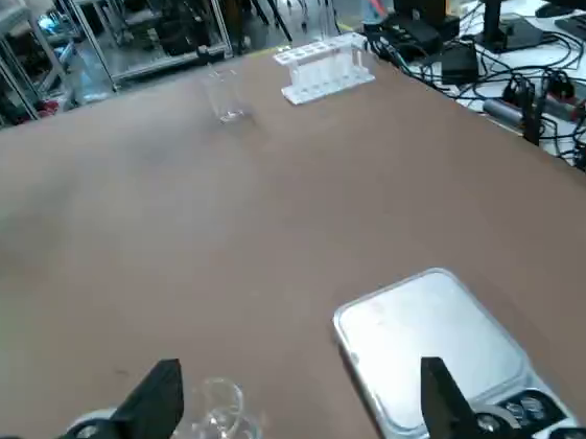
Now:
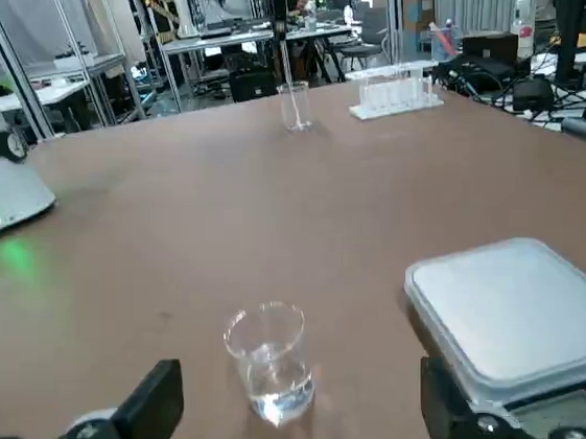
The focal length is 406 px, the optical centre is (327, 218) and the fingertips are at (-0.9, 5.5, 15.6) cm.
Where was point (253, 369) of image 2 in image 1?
[206, 435]
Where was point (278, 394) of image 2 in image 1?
out of view
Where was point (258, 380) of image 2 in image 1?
out of view
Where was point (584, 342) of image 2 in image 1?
[475, 381]
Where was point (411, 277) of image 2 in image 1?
[338, 321]
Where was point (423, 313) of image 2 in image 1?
[350, 358]
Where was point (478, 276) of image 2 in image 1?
[397, 315]
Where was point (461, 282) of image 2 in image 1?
[383, 324]
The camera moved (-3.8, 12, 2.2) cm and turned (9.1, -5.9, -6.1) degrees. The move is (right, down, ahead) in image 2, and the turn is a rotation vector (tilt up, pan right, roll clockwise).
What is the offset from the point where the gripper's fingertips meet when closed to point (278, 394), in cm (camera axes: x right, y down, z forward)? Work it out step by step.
Same point in image 1: out of view, so can't triangulate
Estimated depth ≈ 29.4 cm
Right of the camera ≈ -3.6 cm
Down from the camera ≈ 12.9 cm
From the fingertips = (right, down, depth) - fingertips = (-3.6, 12.9, 29.4) - (-0.9, 5.5, 15.6) = (-2.7, 7.4, 13.8) cm
Between the fingers? no
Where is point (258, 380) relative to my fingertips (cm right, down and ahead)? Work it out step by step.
Same point in image 1: out of view, so can't triangulate
Estimated depth ≈ 29.2 cm
Right of the camera ≈ -5.0 cm
Down from the camera ≈ 11.8 cm
From the fingertips = (right, down, depth) - fingertips = (-5.0, 11.8, 29.2) - (-0.9, 5.5, 15.6) = (-4.1, 6.3, 13.6) cm
Between the fingers? no
